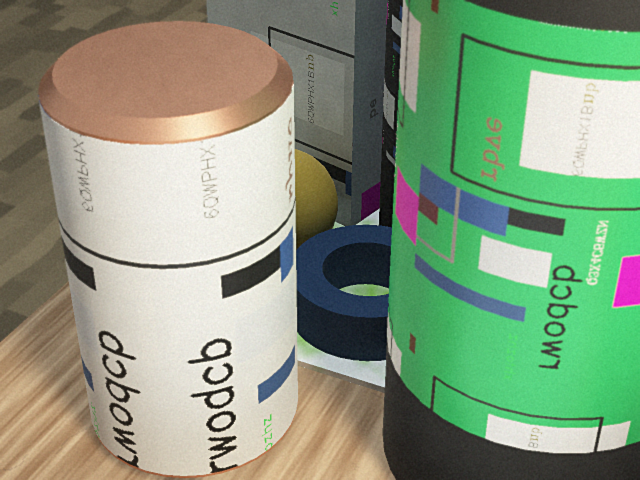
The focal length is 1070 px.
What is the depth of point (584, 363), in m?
0.26
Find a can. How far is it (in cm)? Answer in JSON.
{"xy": [179, 239], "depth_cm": 26.8}
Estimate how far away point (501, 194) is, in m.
0.24
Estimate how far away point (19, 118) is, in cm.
205.3
